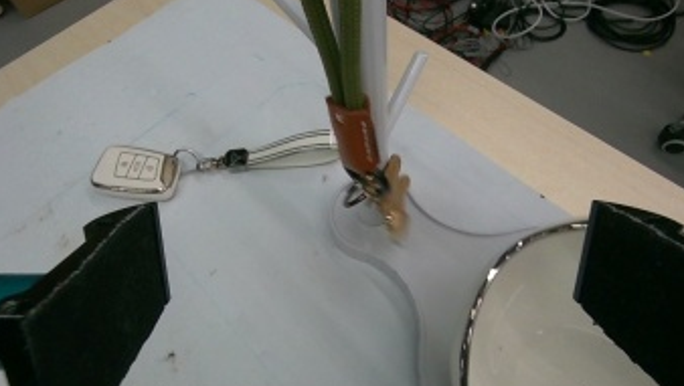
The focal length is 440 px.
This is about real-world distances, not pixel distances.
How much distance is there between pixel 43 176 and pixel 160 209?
0.375 ft

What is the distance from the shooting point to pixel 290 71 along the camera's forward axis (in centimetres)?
38.0

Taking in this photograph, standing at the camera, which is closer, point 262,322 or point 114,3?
point 262,322

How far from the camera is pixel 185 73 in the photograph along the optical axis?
39.1 centimetres

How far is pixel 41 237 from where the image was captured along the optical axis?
0.318 meters

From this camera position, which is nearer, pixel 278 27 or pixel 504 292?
pixel 504 292

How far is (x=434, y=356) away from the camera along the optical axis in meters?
0.241

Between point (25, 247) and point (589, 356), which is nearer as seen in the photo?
point (589, 356)

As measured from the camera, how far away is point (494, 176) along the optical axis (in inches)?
12.24

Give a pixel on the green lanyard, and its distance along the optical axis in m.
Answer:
(330,37), 0.155 m

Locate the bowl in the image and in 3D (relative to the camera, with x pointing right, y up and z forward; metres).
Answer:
[502, 362], at (0.083, -0.088, 0.227)

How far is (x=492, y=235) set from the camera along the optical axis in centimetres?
27.5

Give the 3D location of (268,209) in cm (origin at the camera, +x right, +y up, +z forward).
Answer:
(-5.3, -1.2, 31.3)

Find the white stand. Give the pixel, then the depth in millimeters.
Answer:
(371,21), 155 millimeters

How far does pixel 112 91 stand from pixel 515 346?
377mm

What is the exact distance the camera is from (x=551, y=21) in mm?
1278

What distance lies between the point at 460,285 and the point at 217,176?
191mm

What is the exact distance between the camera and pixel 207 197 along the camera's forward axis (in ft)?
1.058

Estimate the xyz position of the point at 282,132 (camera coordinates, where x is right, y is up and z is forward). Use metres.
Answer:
(-0.047, 0.048, 0.347)

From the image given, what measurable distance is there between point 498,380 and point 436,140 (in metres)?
0.173
